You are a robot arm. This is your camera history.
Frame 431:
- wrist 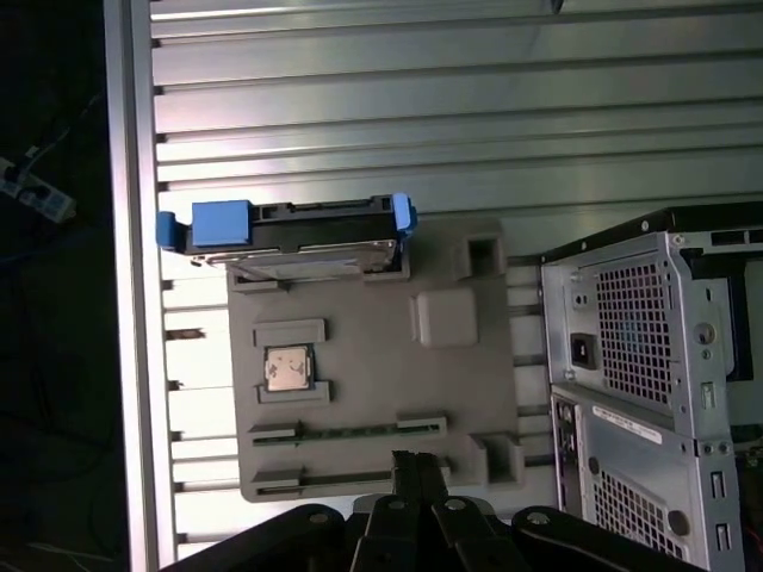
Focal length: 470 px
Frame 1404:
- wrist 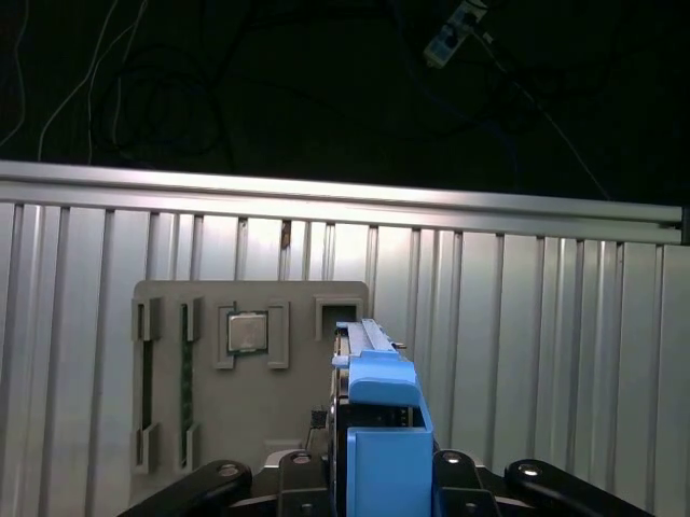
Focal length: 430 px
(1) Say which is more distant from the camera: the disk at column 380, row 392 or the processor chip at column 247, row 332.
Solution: processor chip
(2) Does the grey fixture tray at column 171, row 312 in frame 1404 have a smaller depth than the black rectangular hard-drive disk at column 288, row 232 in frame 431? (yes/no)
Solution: no
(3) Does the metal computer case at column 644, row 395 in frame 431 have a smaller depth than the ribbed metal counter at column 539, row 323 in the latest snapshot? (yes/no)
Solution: yes
